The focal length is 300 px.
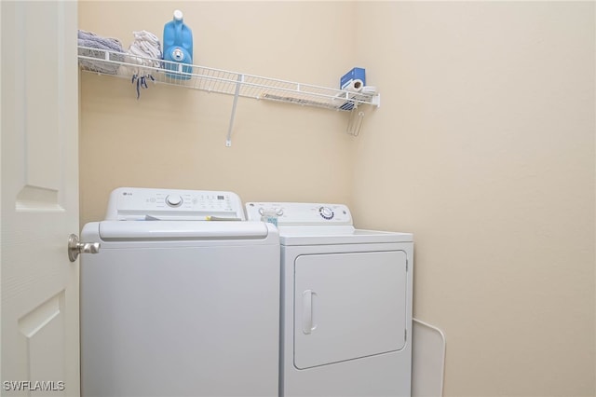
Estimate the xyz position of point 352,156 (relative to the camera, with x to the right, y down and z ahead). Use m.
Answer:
(0.39, -0.31, 2.17)

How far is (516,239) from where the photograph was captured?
3.51 feet

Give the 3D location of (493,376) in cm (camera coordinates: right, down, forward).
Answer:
(74, 67, 114)

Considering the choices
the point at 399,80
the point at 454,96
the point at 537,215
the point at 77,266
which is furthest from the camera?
the point at 399,80

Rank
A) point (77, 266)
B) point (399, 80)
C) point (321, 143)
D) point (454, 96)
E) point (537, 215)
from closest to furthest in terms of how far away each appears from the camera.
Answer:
point (77, 266)
point (537, 215)
point (454, 96)
point (399, 80)
point (321, 143)

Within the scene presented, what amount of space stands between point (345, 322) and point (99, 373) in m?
0.92

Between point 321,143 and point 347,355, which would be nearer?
point 347,355

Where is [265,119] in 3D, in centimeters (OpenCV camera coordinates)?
(-21, -51, 196)

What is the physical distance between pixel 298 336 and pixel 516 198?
0.98 metres

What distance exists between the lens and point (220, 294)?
1.13 m

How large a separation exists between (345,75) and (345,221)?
0.97 m

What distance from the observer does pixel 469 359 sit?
1.23m

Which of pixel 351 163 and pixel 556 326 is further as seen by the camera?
pixel 351 163

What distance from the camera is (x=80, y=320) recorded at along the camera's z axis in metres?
0.99

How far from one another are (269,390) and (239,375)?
5.8 inches

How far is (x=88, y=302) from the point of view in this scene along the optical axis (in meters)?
0.99

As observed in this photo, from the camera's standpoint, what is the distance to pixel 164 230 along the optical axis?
107cm

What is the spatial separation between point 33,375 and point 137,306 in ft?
1.56

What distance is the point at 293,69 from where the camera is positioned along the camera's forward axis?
202 centimetres

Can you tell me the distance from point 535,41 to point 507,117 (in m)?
0.25

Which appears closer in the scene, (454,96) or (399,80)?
(454,96)

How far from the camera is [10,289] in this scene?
488 mm

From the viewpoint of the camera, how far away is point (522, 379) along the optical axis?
41.1 inches
